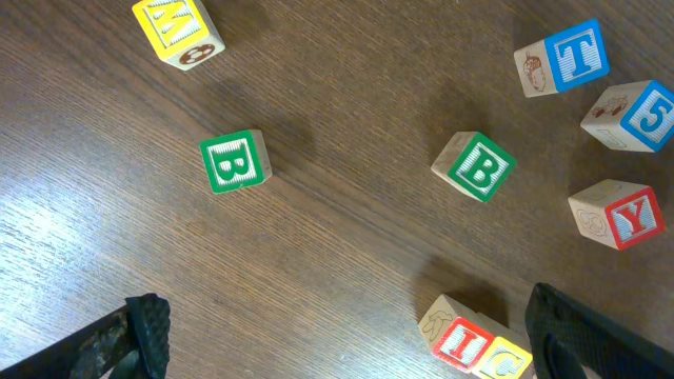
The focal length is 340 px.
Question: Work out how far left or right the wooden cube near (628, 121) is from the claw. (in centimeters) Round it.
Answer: The lateral move that lines the hand up with the wooden cube near (628, 121) is 16 centimeters right.

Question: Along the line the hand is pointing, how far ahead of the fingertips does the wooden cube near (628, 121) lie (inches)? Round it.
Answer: Ignoring sideways offset, the wooden cube near (628, 121) is ahead of the fingertips along the approach axis by 5 inches.

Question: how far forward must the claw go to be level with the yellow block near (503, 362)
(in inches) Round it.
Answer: The yellow block near (503, 362) lies ahead of the gripper tips, along the gripper axis, by 3 inches.

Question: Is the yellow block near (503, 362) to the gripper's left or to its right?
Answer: In the photo, the yellow block near (503, 362) is found to the right of the gripper.

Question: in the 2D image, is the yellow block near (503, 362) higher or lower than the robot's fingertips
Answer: In the 2D image, the yellow block near (503, 362) appears lower than the robot's fingertips.

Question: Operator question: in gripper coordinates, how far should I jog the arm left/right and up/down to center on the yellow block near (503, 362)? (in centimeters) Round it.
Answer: To center the yellow block near (503, 362) on the tool axis, the gripper moves 11 centimeters right and 12 centimeters down.

